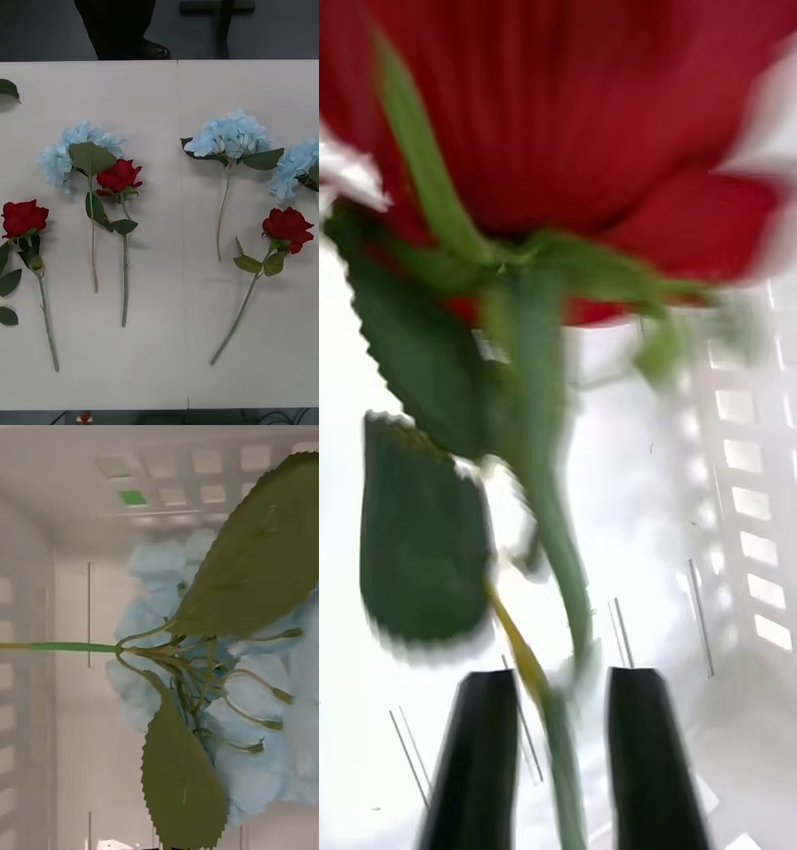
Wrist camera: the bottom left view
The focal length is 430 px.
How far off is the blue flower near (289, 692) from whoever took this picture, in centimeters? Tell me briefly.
Looks like 19.1 cm.
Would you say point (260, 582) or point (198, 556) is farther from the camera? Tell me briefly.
My answer is point (198, 556).
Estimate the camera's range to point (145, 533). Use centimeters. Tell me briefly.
Maybe 30.4 cm.
